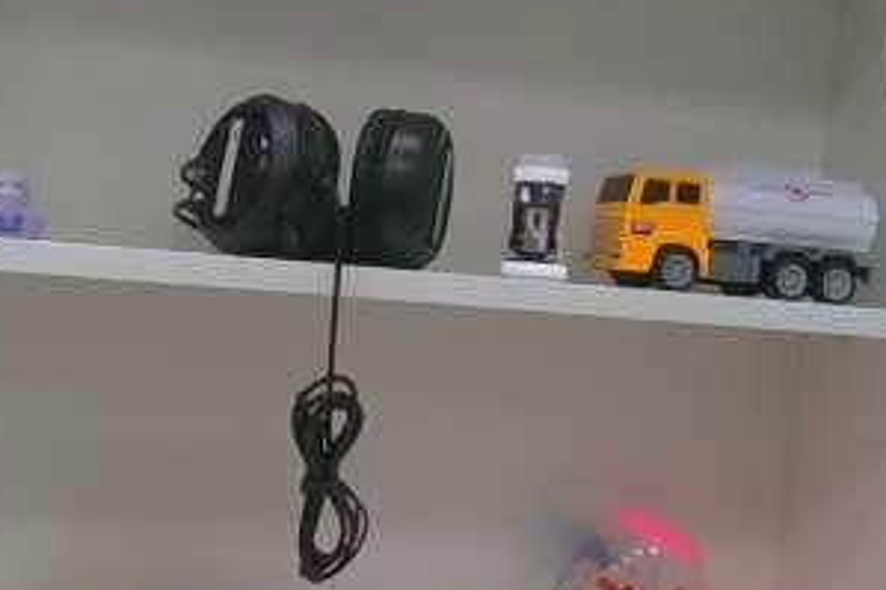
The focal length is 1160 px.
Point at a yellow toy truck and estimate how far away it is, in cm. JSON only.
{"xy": [754, 229], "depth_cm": 82.0}
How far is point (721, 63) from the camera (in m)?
0.943
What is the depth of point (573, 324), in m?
0.939
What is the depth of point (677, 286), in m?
0.810
